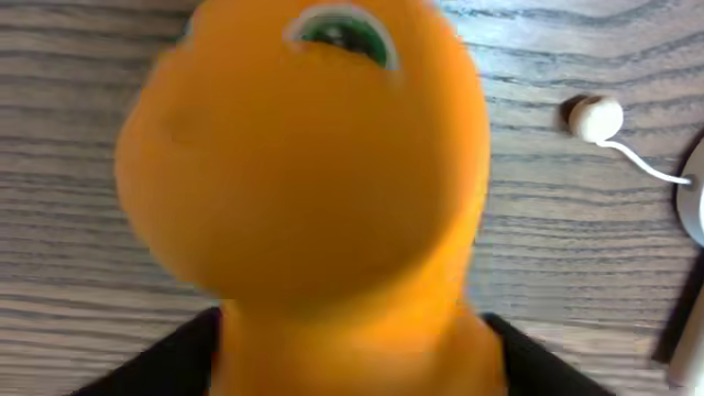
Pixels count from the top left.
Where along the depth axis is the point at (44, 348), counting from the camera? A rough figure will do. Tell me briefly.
Close to 14 cm.

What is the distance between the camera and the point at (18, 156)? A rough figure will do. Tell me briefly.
11 cm from the camera.

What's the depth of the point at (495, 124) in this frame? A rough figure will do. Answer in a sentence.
The depth is 11 cm.

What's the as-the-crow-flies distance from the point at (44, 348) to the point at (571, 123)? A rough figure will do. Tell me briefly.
Somewhere around 20 cm.

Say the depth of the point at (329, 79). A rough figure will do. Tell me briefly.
About 6 cm.

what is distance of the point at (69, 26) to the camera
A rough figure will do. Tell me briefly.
Maybe 10 cm.

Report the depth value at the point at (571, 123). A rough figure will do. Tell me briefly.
Roughly 10 cm.

